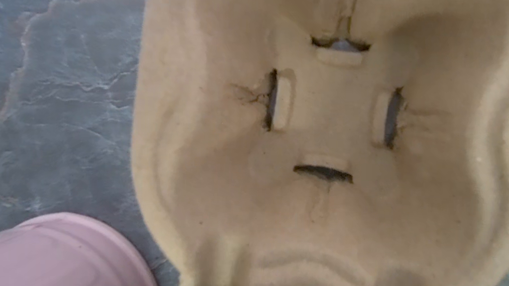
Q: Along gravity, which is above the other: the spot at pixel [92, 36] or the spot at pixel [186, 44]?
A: The spot at pixel [186, 44].
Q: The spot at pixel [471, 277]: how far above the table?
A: 58 millimetres.
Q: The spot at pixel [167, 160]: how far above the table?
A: 56 millimetres.
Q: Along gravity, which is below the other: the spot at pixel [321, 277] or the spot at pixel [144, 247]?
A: The spot at pixel [144, 247].
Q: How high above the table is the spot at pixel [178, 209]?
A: 55 millimetres.
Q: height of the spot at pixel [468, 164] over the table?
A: 51 millimetres.
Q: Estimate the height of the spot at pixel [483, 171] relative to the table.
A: 53 millimetres.
